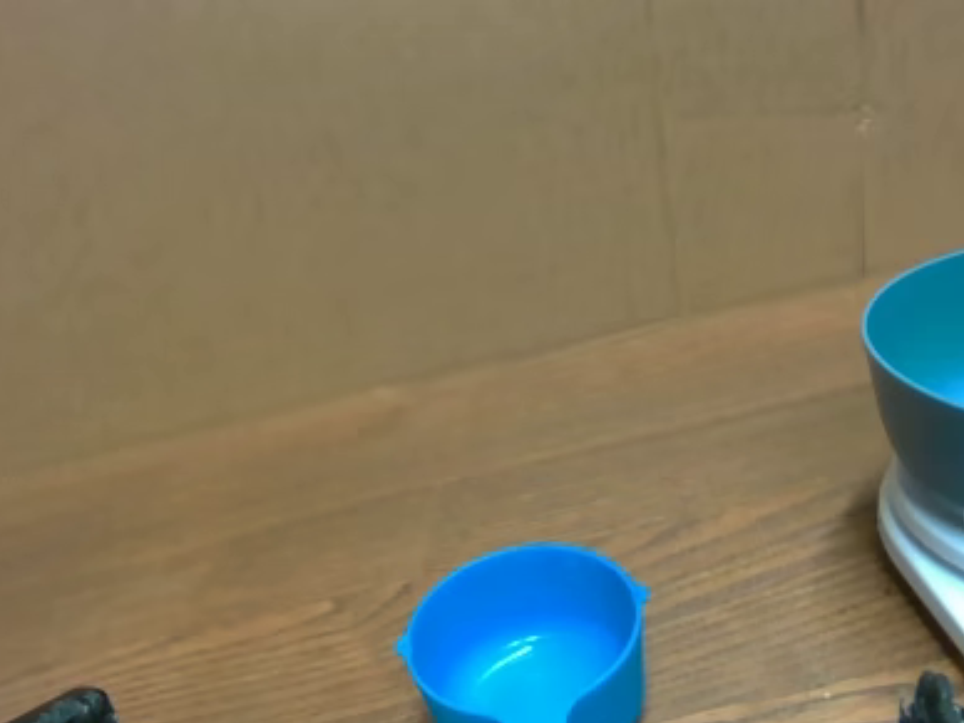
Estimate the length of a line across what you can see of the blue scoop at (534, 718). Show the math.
Physical size ≈ 7.1 cm
Endpoints: (434, 716), (637, 721)
Size in pixels = sqrt((637 - 434)^2 + (721 - 716)^2) = 203 px
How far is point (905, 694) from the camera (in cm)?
28.9
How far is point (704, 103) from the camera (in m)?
0.553
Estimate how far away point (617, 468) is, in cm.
45.6
